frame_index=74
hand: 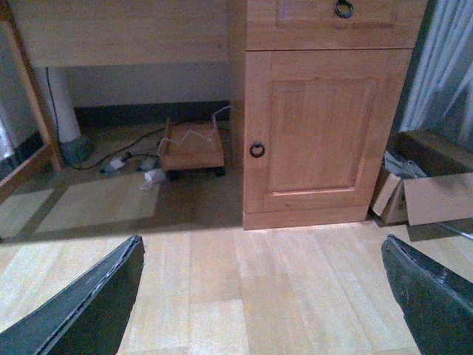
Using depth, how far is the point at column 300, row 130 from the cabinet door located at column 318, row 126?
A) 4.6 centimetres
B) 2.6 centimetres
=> A)
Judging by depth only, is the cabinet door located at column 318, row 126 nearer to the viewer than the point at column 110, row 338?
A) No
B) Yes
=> A)
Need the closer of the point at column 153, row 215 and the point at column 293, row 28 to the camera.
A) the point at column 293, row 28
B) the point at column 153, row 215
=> A)
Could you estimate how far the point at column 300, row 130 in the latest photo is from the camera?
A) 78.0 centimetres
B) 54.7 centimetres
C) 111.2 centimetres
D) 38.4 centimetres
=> A)
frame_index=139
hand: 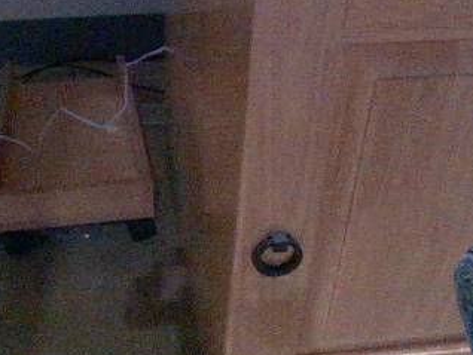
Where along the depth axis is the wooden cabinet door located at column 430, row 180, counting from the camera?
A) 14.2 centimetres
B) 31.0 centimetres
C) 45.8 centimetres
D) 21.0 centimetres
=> C)
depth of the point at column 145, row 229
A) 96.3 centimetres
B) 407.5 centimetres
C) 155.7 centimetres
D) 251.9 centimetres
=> A)
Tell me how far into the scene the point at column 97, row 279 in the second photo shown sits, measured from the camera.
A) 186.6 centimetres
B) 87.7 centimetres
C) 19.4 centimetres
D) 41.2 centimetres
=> B)
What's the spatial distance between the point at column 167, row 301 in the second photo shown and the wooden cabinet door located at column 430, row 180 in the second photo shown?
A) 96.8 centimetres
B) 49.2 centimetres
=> B)
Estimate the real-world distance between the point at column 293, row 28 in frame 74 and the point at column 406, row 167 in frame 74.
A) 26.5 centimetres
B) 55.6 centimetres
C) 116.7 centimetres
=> B)
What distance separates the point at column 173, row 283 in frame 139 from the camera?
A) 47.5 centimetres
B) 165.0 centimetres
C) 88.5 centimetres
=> C)
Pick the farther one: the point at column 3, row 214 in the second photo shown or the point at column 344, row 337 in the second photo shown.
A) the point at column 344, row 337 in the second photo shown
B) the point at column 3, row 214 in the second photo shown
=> B)
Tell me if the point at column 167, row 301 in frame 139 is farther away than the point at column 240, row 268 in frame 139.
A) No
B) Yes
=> B)
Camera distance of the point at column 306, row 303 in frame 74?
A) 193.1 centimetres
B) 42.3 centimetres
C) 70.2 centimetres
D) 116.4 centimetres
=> C)
